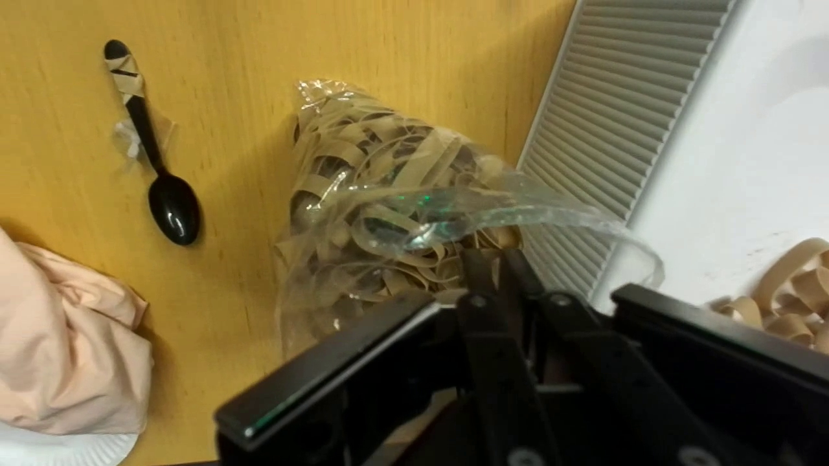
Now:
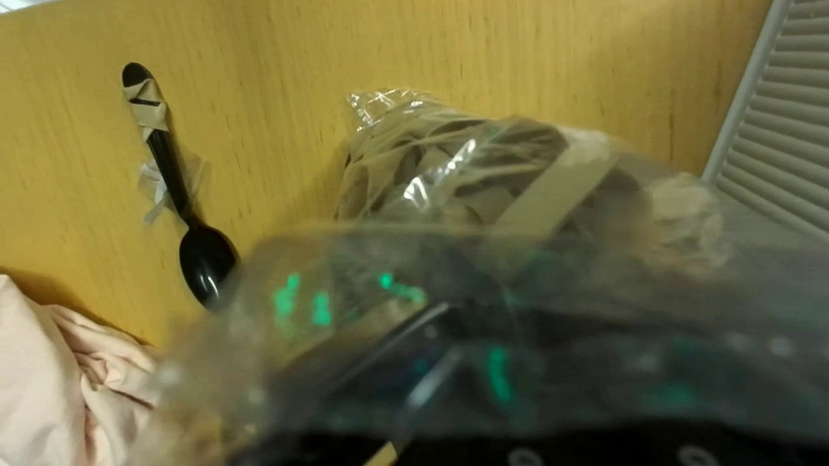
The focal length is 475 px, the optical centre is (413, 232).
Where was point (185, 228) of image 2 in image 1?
[154, 176]
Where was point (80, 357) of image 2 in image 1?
[54, 285]
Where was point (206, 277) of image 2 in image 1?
[172, 216]
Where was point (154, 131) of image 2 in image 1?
[133, 96]
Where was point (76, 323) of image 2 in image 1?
[46, 257]
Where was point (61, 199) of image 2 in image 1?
[29, 149]
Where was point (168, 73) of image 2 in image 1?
[145, 51]
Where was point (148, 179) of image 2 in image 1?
[123, 135]
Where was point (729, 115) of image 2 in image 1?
[537, 113]
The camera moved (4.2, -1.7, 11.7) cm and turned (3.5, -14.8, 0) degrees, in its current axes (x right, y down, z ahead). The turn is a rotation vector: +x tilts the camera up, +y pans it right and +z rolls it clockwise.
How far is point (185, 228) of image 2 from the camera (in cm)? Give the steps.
In image 1: (154, 176)
Lens distortion: small
Corrected for the turn = (154, 176) rotated by (-3.5, 14.8, 0) degrees = (297, 209)
Disparity in x = 297 - 185 = 112 px
Pixels from centre = 297 - 413 = -116 px
Depth = (focal length * move right - pixels from centre * move ahead) / disparity = (475 * 4.2 - (-116) * 11.7) / 112 = (1995 - (-1357.2)) / 112 = 3352.2 / 112 = 29.9 cm
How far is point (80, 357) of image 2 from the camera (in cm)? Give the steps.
In image 1: (54, 285)
Lens distortion: small
Corrected for the turn = (54, 285) rotated by (-3.5, 14.8, 0) degrees = (216, 305)
Disparity in x = 216 - 80 = 136 px
Pixels from centre = 216 - 413 = -197 px
Depth = (focal length * move right - pixels from centre * move ahead) / disparity = (475 * 4.2 - (-197) * 11.7) / 136 = (1995 - (-2304.9)) / 136 = 4299.9 / 136 = 31.6 cm
